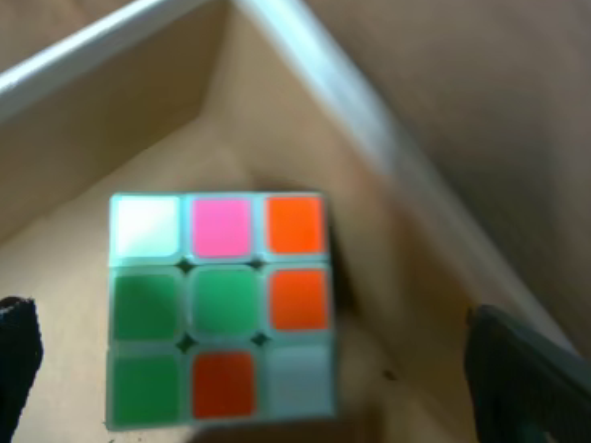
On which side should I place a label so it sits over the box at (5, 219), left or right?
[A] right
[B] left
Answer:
[B]
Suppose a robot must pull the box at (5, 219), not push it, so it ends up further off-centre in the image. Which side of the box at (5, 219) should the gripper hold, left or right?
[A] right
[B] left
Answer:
[B]
